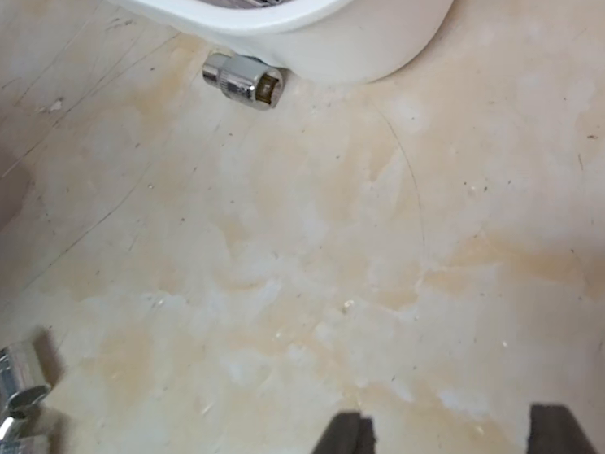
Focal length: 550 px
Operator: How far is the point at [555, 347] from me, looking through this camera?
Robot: 6.3 inches.
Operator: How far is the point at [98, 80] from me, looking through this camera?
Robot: 10.9 inches.
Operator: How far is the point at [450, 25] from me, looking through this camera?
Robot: 7.8 inches.
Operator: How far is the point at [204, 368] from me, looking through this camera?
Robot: 8.5 inches.
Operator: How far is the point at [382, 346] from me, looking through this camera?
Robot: 7.3 inches.
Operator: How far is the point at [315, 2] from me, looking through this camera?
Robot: 5.7 inches.
